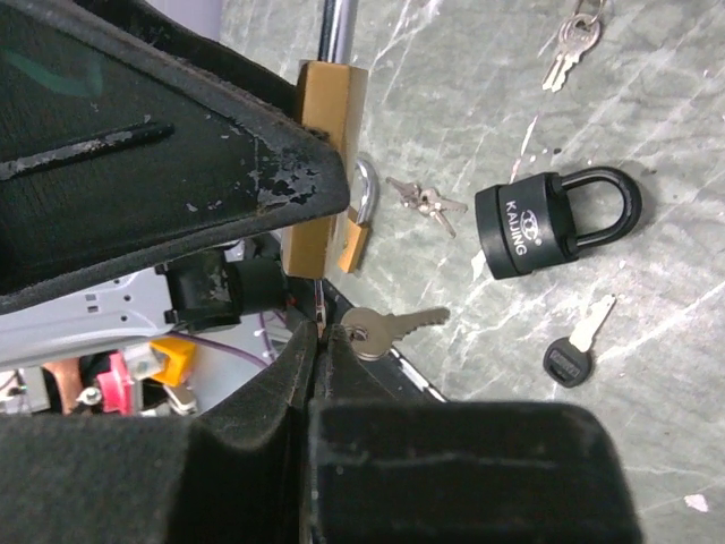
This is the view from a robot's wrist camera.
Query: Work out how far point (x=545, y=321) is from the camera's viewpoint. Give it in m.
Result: about 0.311 m
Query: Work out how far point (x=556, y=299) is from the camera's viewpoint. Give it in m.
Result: about 0.304 m
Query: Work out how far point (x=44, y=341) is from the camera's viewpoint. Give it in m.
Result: about 0.401 m
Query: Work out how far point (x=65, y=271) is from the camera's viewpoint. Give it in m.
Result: about 0.092 m
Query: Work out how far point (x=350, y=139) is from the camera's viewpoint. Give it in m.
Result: about 0.101 m
